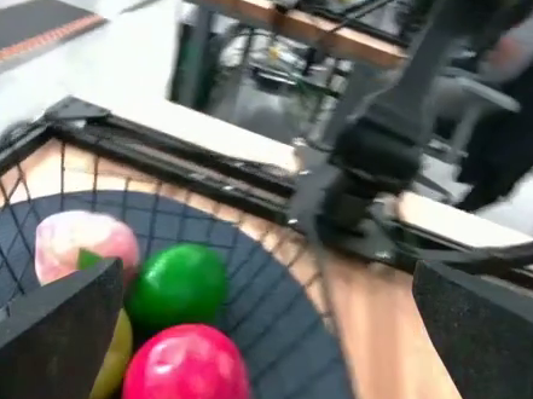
The straight-line distance between the gripper tips and the red fruit at (186, 387) is 14.9 cm.
The gripper's remaining advance to be level with the yellow-green fruit at (120, 352) is 11.1 cm.
The horizontal and vertical correction to target the yellow-green fruit at (120, 352) is 9.0 cm to the left and 11.9 cm down.
